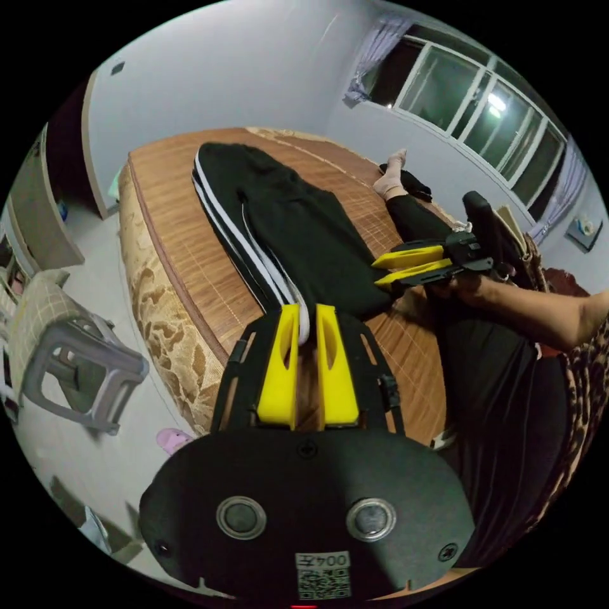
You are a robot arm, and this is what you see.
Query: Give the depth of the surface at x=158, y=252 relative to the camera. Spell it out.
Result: Twenty-seven centimetres
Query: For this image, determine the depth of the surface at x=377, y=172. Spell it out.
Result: One hundred five centimetres
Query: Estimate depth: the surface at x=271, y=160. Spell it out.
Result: Fifty centimetres
